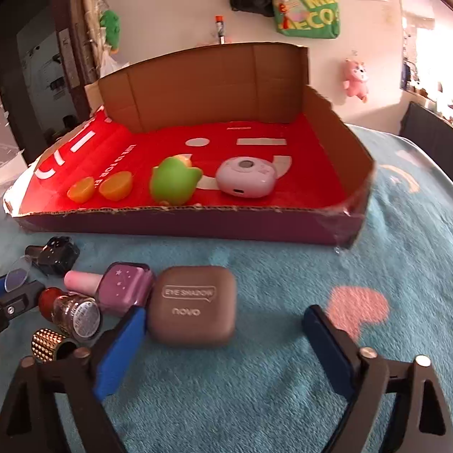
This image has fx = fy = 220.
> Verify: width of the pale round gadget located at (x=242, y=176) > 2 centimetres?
Yes.
